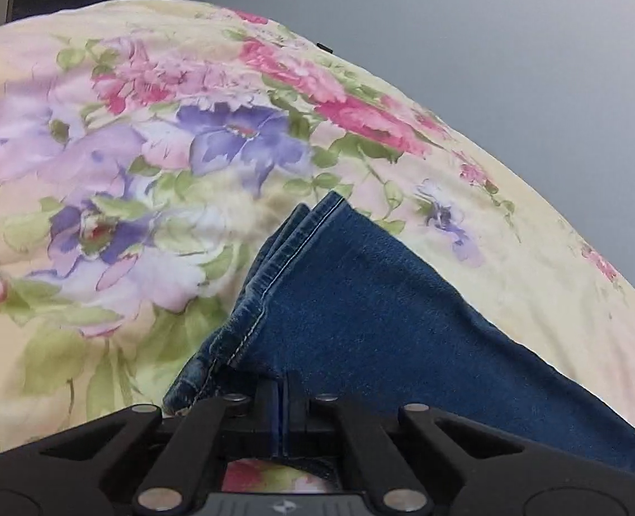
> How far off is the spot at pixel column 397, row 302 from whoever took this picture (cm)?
26.5 centimeters
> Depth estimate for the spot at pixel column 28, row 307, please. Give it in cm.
16.1 centimeters
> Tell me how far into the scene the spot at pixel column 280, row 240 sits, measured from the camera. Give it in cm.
25.5 centimeters
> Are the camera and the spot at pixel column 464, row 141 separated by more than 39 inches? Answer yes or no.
no
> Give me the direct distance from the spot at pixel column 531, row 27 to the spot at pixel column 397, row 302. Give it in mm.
1666 millimeters
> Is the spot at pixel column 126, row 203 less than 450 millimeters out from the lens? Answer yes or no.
yes
